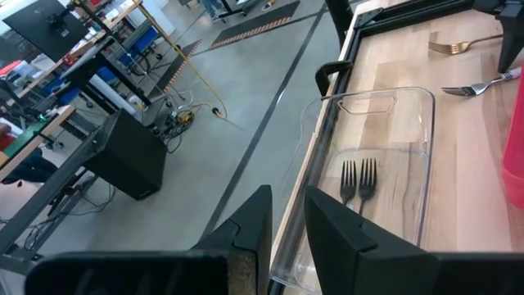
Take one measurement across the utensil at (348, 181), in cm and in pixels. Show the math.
Real size ≈ 6.2 cm
Opposite edges: (348, 161), (348, 201)
Size in the image = 201 − 161 = 40 px
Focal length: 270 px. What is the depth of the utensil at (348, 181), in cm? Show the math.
Depth = focal length × real size ÷ size in the image = 270 × 6.2 ÷ 40 = 41.9 cm
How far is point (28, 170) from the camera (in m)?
2.505
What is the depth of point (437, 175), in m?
0.341
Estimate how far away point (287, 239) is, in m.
0.376
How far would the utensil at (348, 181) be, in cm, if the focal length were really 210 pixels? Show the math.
Depth = focal length × real size ÷ size in the image = 210 × 6.2 ÷ 40 = 32.5 cm
